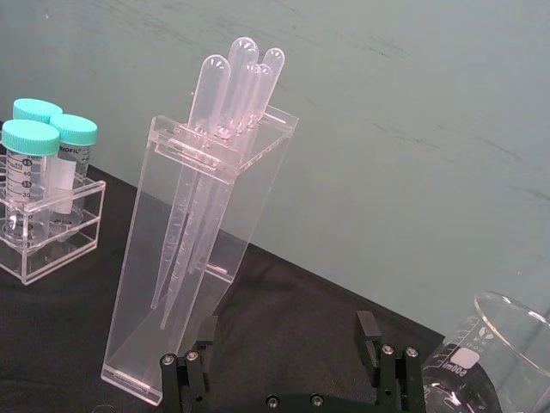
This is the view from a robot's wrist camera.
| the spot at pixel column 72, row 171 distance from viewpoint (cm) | 27.9 |
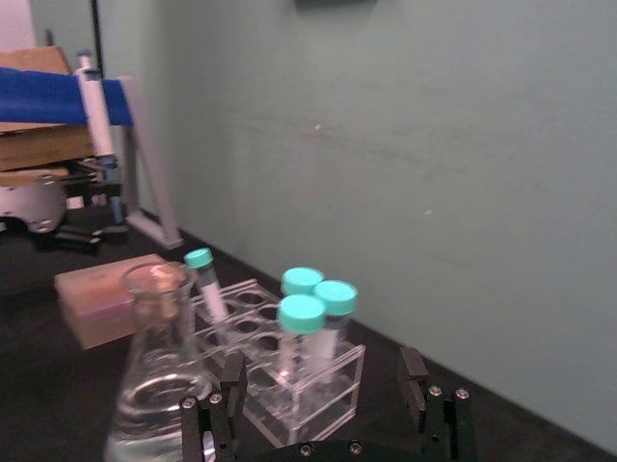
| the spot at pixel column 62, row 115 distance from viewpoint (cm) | 51.5 |
